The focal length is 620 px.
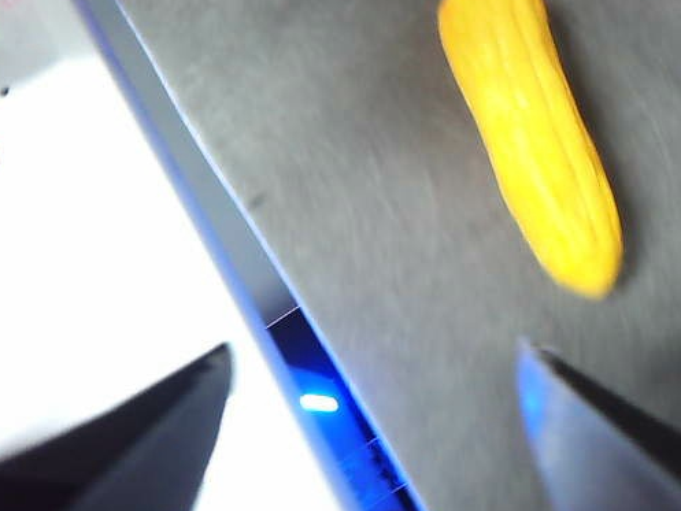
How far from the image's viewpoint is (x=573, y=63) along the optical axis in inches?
9.98

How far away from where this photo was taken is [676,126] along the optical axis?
23.7 cm

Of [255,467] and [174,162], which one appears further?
[174,162]

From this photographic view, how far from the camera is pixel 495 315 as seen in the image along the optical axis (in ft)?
0.809

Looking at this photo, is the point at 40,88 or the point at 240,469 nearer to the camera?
the point at 240,469

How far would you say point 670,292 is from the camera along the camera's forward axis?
229mm

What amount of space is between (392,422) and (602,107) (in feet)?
0.510

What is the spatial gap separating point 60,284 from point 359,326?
0.151 meters

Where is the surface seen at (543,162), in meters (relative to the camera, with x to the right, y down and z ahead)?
(0.075, -0.035, 0.223)

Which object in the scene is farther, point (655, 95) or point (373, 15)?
point (373, 15)

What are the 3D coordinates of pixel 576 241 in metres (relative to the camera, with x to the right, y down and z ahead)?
(0.085, -0.005, 0.217)

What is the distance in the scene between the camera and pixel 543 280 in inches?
9.60

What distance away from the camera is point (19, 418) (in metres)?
0.307

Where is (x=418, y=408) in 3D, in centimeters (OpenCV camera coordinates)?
(3.2, 6.2, 24.9)

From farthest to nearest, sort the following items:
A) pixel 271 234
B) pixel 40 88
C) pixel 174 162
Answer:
pixel 40 88
pixel 174 162
pixel 271 234

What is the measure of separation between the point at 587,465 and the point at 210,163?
231 millimetres

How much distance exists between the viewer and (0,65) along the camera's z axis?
343mm

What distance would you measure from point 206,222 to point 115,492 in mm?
218

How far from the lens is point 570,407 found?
106 mm

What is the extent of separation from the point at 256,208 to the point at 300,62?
0.237 feet

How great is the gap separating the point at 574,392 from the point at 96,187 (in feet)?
0.880

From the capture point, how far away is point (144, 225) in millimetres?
301

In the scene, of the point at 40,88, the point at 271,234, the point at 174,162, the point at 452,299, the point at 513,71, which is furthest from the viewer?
the point at 40,88
